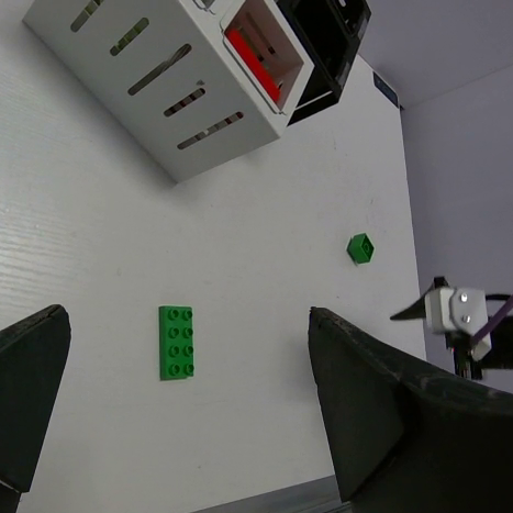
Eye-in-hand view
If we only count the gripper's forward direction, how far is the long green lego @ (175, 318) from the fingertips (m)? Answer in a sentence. Moving straight along its axis, the tool tip reaches the level of the long green lego @ (175, 318) after 0.127 m.
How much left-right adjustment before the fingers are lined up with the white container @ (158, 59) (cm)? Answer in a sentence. The horizontal offset in the image from the tool tip to the white container @ (158, 59) is 2.9 cm left.
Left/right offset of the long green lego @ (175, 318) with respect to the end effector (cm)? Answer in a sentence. The lateral move that lines the hand up with the long green lego @ (175, 318) is 2.0 cm left.
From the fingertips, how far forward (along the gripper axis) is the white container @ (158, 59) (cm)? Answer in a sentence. Measured along the approach axis, the fingertips are short of the white container @ (158, 59) by 24.2 cm.
